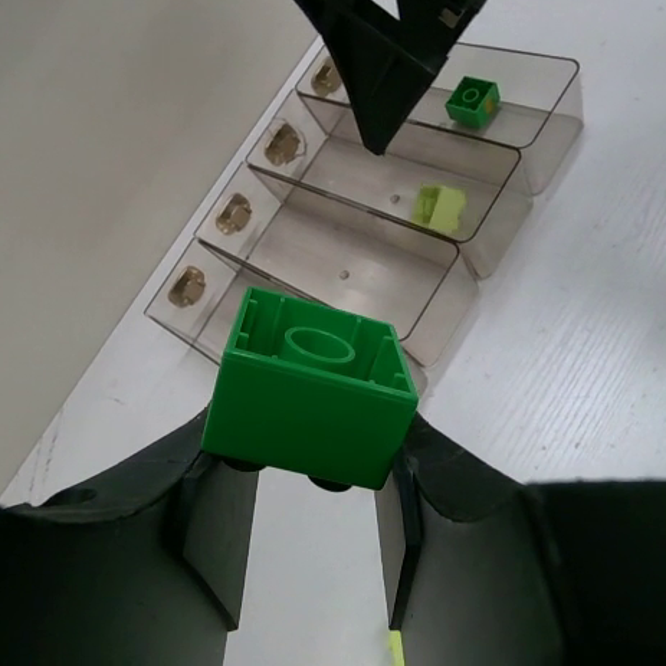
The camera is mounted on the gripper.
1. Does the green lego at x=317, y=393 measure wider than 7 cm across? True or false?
False
